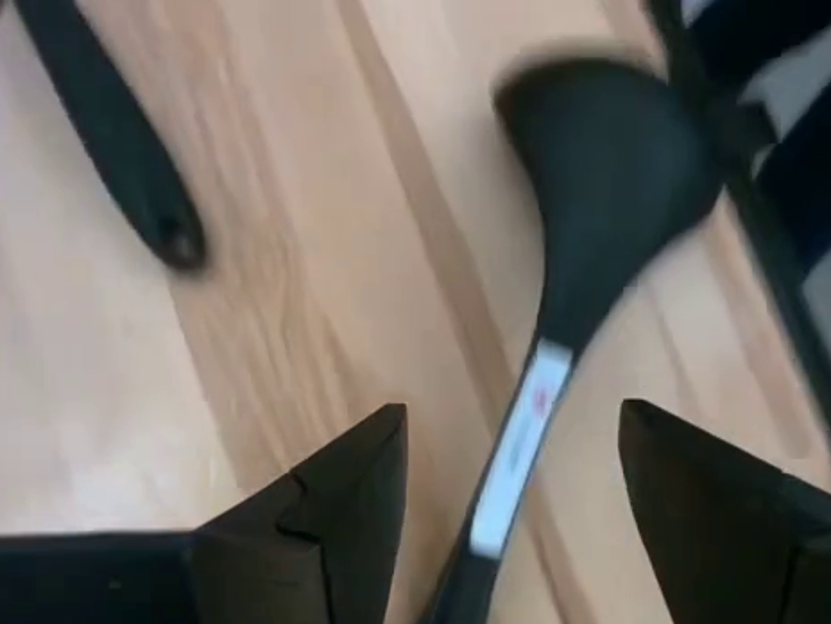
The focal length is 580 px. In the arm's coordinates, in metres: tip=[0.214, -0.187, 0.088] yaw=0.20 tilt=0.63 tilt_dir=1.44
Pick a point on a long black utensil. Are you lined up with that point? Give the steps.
Long black utensil: pixel (129, 155)
Going straight down, the gripper lands at: (431, 451)
Error right in the image ≈ -0.109 m
Error up in the image ≈ 0.098 m
Image right, in the arm's axes = (cos(yaw), sin(yaw)) = (cos(0.20), sin(0.20)) = (0.980, 0.199)
Image up, in the arm's axes = (-sin(yaw), cos(yaw)) = (-0.199, 0.980)
Move = error right × image right + error up × image up = -0.109 × (0.980, 0.199) + 0.098 × (-0.199, 0.980) = (-0.126, 0.074) m
Goal = tip + move = (0.214, -0.187) + (-0.126, 0.074) = (0.088, -0.113) m
Length of the move = √((-0.126)² + 0.074²) = 0.146 m
Lined up (within 0.02 m)? 0.146 ≥ 0.02, so no
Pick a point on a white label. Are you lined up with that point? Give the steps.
White label: pixel (547, 373)
Going straight down, the gripper lands at: (431, 451)
Error right in the image ≈ 0.032 m
Error up in the image ≈ 0.024 m
Image right, in the arm's axes = (cos(yaw), sin(yaw)) = (cos(0.20), sin(0.20)) = (0.980, 0.199)
Image up, in the arm's axes = (-sin(yaw), cos(yaw)) = (-0.199, 0.980)
Move = error right × image right + error up × image up = 0.032 × (0.980, 0.199) + 0.024 × (-0.199, 0.980) = (0.027, 0.030) m
Goal = tip + move = (0.214, -0.187) + (0.027, 0.030) = (0.241, -0.157) m
Length of the move = √(0.027² + 0.030²) = 0.040 m
Lined up (within 0.02 m)? 0.040 ≥ 0.02, so no
